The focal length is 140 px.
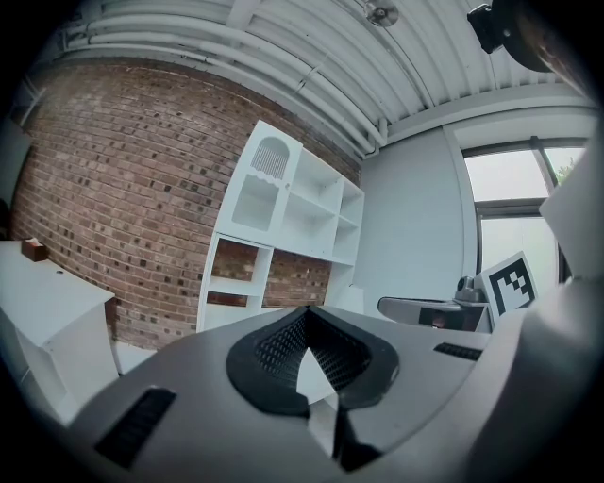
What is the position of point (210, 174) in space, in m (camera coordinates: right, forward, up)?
(-0.594, 0.781, 0.429)

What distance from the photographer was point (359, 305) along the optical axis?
0.858 meters

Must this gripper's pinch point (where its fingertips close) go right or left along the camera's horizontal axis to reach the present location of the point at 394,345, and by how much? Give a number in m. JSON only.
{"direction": "right", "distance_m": 0.036}

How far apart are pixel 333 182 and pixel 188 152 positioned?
3.515 ft

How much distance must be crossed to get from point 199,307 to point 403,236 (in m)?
1.576

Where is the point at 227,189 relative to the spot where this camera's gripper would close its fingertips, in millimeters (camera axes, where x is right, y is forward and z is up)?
(-344, 467, 283)

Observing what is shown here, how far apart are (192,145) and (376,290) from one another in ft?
6.119

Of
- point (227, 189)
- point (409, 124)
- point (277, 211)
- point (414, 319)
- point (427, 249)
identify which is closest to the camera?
point (414, 319)

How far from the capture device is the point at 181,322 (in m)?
0.669

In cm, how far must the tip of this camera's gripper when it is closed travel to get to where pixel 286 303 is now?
107.7

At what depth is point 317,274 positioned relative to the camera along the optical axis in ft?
4.113

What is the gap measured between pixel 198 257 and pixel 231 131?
0.909 m

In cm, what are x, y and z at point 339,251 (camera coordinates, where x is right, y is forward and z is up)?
(31.2, 119.2, -9.7)

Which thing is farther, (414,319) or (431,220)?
(431,220)

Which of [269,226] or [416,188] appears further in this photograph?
[416,188]

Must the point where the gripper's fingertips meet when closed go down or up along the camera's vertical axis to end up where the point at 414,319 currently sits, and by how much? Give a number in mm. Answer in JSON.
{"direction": "down", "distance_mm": 34}

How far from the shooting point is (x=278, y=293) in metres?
1.042

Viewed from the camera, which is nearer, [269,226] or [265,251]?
[269,226]

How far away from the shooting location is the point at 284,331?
75mm

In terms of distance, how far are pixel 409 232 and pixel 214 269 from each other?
62.35 inches

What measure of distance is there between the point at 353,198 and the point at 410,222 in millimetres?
586

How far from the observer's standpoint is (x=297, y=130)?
1147 millimetres

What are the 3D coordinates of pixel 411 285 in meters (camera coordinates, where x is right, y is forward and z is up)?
(0.927, 1.008, -0.386)

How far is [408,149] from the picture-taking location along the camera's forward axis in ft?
4.122

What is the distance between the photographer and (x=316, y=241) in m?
1.072

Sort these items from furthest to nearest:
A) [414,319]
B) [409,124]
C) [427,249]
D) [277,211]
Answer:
[409,124]
[427,249]
[277,211]
[414,319]

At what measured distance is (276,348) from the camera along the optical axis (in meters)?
0.068
